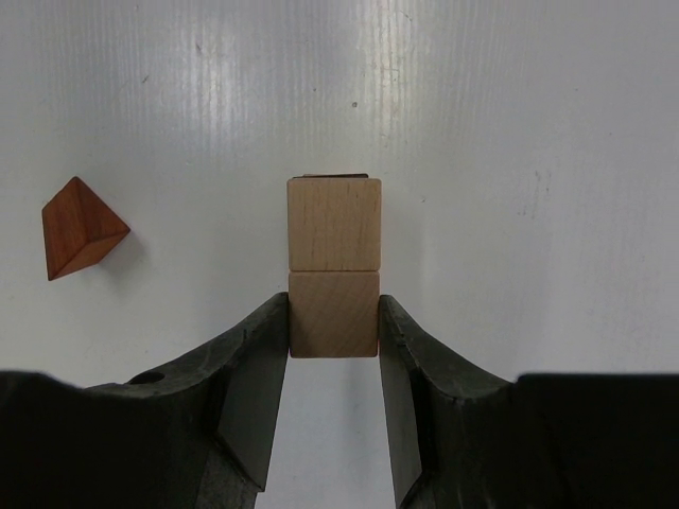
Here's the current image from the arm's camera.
Looking at the reddish-brown block at pixel x=81, y=228, you'd find the gripper off to the right in this shot.
As the camera sees it, getting the reddish-brown block at pixel x=81, y=228 to the light tan block at pixel x=333, y=304 takes a move of 13 centimeters to the right, 3 centimeters down and 6 centimeters back.
